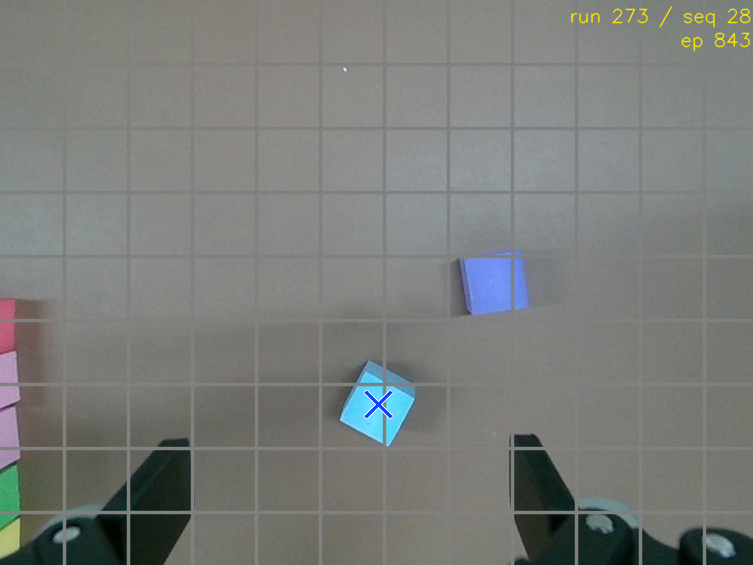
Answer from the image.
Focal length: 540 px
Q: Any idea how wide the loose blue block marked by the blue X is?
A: 0.064 meters
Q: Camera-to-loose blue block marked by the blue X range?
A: 0.566 meters
